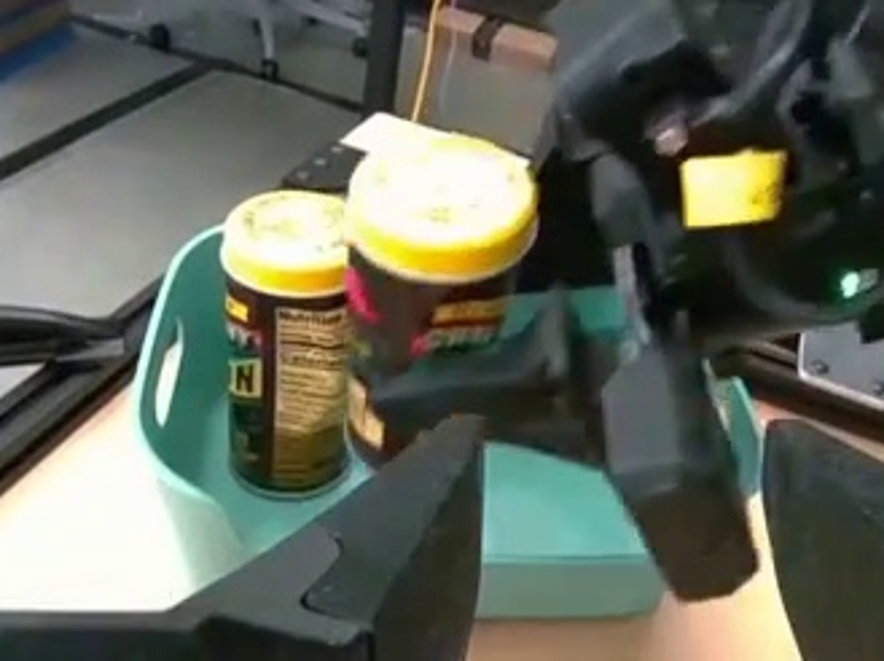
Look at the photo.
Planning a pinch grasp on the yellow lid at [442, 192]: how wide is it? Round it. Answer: Around 5 centimeters
